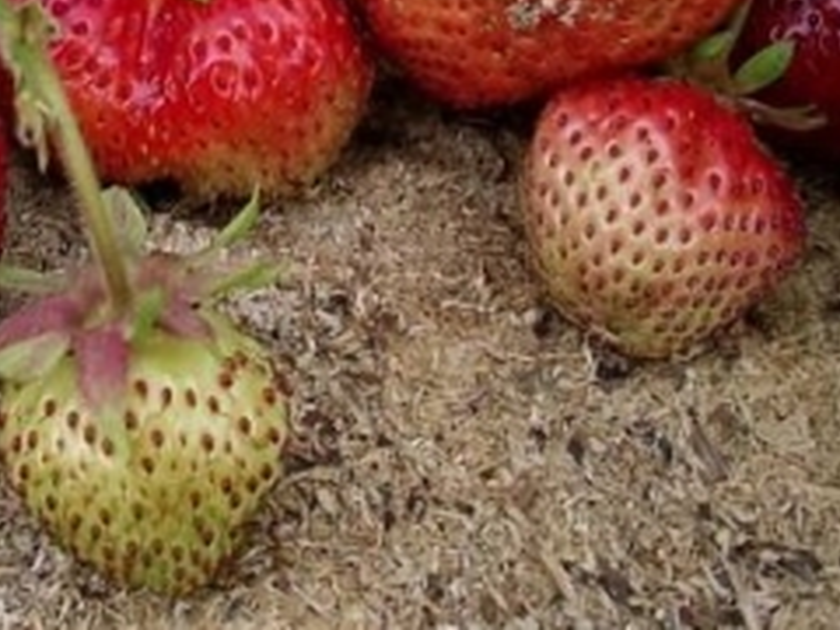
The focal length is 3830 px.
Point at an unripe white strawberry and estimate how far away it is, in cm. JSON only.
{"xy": [141, 411], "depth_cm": 37.2}
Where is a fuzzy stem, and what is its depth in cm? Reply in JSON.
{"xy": [19, 61], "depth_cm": 38.0}
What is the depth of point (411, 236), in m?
0.427
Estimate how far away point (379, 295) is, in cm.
41.9
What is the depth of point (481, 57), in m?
0.421
